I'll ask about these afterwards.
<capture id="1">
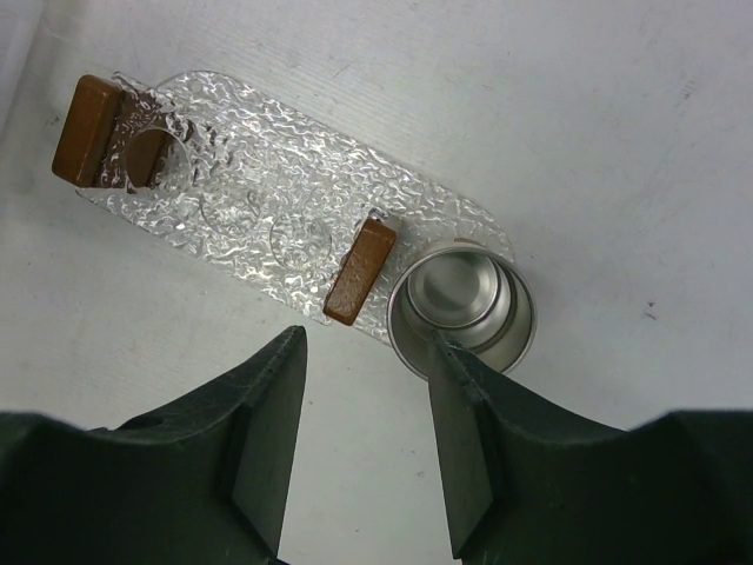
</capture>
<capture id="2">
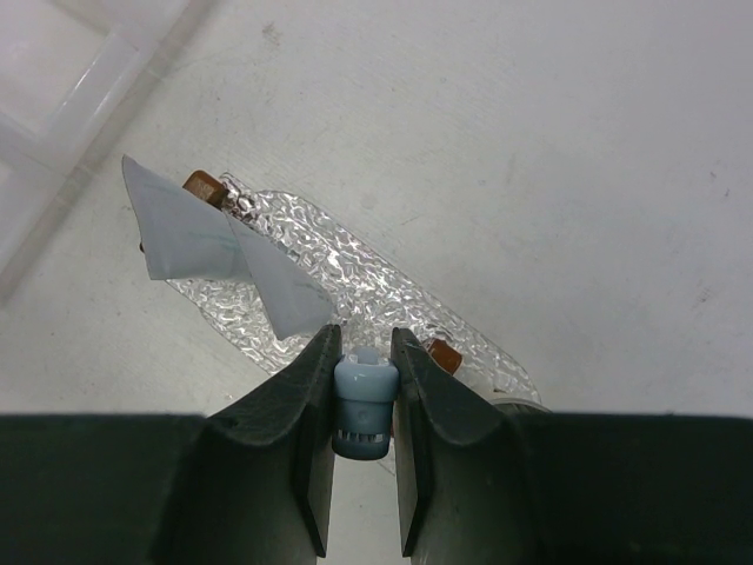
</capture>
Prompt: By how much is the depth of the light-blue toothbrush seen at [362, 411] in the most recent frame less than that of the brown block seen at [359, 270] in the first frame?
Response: 14cm

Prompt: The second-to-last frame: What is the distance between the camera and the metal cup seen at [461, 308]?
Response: 33cm

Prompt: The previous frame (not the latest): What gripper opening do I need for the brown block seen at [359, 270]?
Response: 2cm

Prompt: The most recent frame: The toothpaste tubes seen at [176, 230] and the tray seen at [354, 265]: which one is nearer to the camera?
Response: The toothpaste tubes

